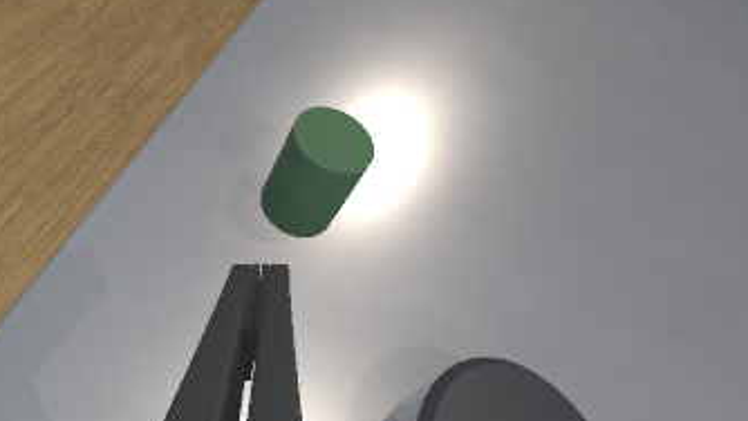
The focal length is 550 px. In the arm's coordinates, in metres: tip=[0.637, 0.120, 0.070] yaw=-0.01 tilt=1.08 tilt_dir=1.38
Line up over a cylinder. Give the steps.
Cylinder: pixel (316, 171)
Where the gripper would land if lowered vertically: (191, 401)
Offset right in the image ≈ 0.031 m
Offset up in the image ≈ 0.081 m
Image right, in the arm's axes = (cos(yaw), sin(yaw)) = (cos(-0.01), sin(-0.01)) = (1.000, -0.010)
Image up, in the arm's axes = (-sin(yaw), cos(yaw)) = (0.010, 1.000)
Move = offset right × image right + offset up × image up = 0.031 × (1.000, -0.010) + 0.081 × (0.010, 1.000) = (0.032, 0.081) m
New position = tip + move = (0.637, 0.120) + (0.032, 0.081) = (0.669, 0.201) m
Distance to move = √(0.032² + 0.081²) = 0.087 m
Lined up to begin with (within 0.02 m)? 0.087 ≥ 0.02, so no
